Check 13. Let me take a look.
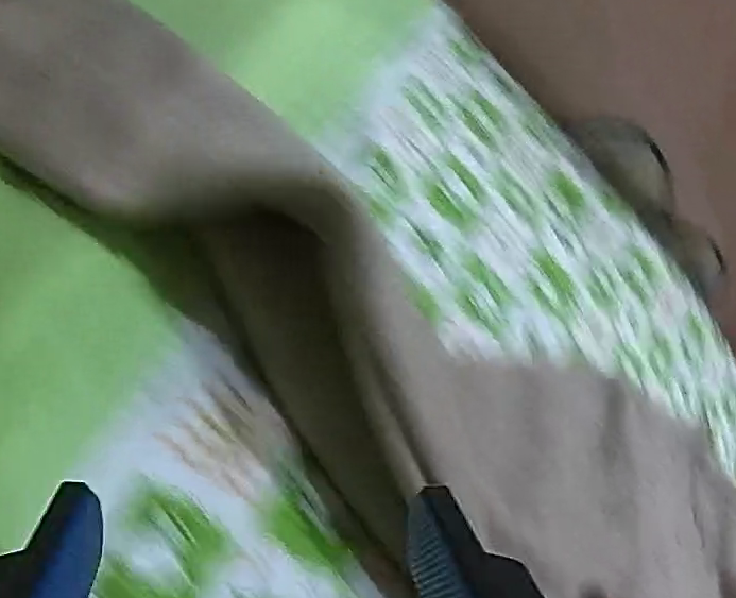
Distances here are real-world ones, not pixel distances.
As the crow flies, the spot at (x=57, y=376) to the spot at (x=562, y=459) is 250 millimeters.
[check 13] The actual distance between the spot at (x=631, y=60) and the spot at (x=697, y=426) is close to 288 millimeters.
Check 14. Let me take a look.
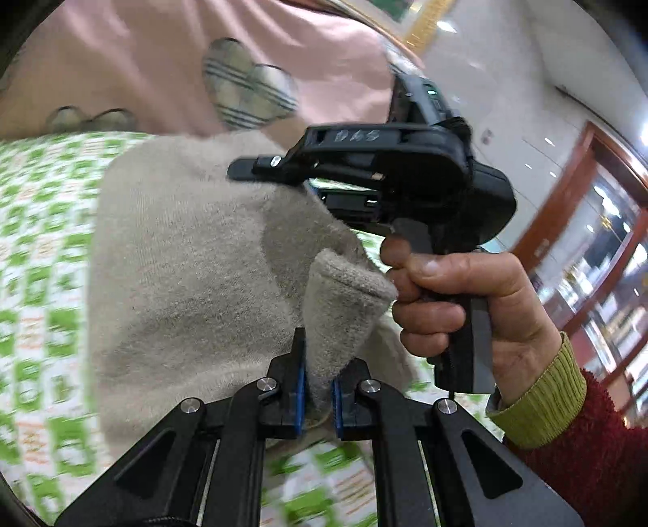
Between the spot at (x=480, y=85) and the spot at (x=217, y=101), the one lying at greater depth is the spot at (x=480, y=85).
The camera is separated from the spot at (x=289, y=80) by 423 millimeters.
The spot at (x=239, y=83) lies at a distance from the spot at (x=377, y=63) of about 403 millimeters.
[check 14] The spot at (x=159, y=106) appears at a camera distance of 318 millimeters.
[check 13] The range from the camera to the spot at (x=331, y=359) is 230 millimeters.
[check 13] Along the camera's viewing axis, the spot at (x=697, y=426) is 432 millimeters out.
